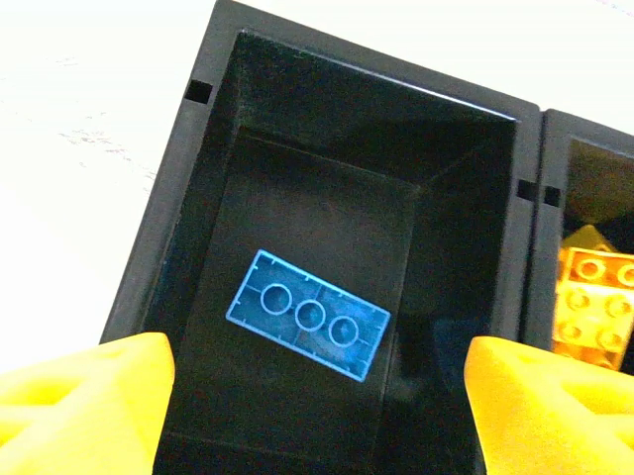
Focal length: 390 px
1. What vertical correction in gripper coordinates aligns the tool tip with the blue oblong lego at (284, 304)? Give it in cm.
3.5 cm down
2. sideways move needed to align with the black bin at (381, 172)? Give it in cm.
3.2 cm to the right
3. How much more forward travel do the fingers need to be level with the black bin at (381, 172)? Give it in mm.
About 127 mm
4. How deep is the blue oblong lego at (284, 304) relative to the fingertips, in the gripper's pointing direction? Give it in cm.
About 6.2 cm
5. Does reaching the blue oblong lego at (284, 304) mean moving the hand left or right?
Left
